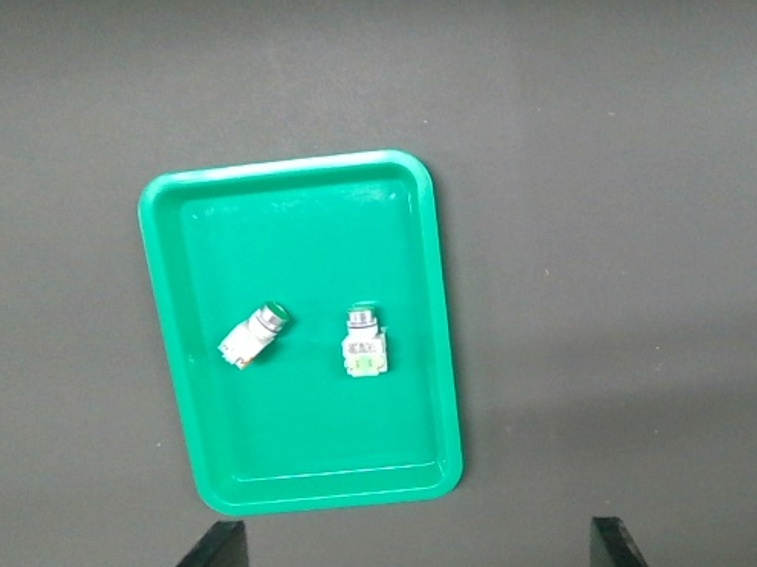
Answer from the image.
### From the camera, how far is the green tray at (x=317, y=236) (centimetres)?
55

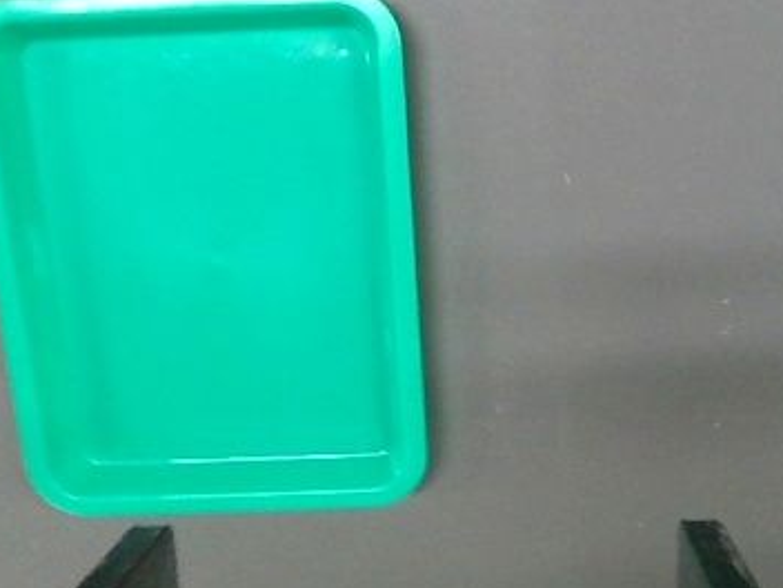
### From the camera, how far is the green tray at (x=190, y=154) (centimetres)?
54

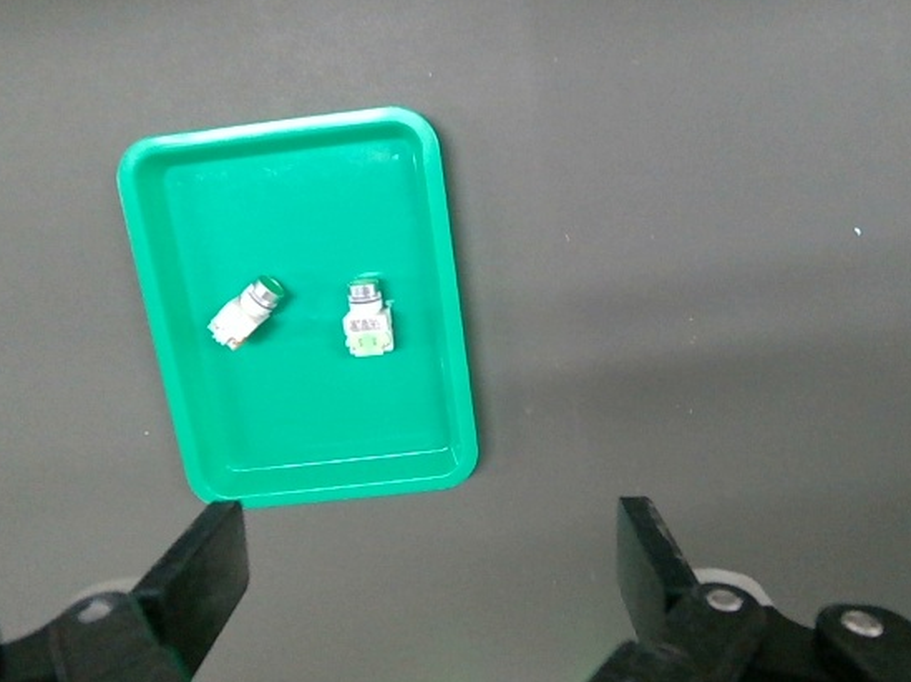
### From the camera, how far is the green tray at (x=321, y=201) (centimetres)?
55

